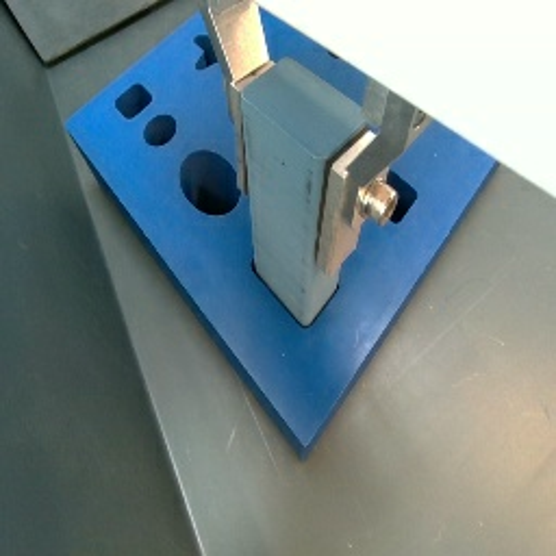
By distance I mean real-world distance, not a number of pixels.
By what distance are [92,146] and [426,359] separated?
0.24 metres

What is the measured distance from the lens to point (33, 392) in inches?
5.69

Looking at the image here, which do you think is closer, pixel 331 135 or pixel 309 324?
pixel 331 135

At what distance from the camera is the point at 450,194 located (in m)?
0.20

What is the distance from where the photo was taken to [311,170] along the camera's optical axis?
0.11 metres

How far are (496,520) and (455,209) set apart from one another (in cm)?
12.8

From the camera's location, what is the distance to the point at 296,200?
0.13 metres

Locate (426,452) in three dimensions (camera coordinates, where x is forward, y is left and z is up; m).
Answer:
(0.193, -0.089, -0.074)

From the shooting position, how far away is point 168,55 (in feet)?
0.82

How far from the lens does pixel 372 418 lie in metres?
0.20

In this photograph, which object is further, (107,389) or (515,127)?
(107,389)

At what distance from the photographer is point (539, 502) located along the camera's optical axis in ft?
0.60

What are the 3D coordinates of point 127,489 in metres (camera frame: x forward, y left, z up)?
(0.163, 0.070, -0.076)

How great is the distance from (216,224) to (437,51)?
144mm

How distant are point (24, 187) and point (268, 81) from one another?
177 mm

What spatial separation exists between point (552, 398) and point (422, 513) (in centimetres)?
9.6

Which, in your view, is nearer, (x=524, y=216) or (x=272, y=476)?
(x=272, y=476)

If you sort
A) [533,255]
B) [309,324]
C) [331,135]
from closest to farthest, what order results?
[331,135] < [309,324] < [533,255]

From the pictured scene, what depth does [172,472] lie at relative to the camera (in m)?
0.20

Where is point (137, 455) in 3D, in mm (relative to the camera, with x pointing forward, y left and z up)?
(181, 72, -70)

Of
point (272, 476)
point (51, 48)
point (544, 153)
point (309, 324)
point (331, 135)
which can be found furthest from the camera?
point (51, 48)

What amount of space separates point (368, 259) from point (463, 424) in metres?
0.10

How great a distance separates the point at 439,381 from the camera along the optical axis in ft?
0.68
